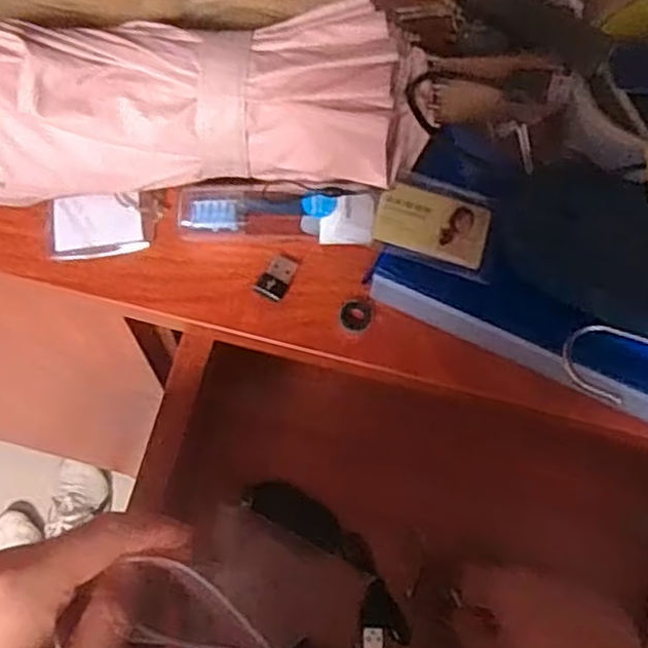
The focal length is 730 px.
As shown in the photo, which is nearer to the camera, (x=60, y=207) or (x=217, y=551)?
(x=60, y=207)

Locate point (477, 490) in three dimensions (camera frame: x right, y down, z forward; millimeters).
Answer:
(107, 117, 520)

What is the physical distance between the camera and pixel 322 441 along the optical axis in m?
0.520

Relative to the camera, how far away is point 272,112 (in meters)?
0.312

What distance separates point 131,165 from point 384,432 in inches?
11.30

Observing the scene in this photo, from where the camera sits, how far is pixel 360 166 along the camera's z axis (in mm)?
312

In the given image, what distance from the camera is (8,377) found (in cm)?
138.2

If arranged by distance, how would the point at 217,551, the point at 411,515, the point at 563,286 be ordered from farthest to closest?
the point at 411,515 → the point at 217,551 → the point at 563,286

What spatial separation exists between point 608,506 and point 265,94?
1.167 feet

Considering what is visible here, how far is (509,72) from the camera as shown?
0.336 m

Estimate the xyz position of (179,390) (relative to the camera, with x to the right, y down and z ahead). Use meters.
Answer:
(-0.081, 0.037, 0.402)

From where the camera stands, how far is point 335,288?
0.352 m

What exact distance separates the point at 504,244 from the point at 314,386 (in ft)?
0.716

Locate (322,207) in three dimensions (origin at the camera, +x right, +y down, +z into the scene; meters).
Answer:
(-0.001, -0.054, 0.341)

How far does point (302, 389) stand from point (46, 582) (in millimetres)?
286

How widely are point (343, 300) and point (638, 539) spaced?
0.279 m

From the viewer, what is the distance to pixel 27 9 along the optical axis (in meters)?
0.367

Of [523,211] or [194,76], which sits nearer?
[194,76]

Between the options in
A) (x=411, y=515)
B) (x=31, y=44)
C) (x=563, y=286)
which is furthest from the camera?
(x=411, y=515)

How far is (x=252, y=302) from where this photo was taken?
0.349 m

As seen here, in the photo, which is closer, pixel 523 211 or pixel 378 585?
pixel 523 211

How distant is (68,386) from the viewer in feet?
4.673

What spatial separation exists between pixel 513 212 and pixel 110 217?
0.631 ft
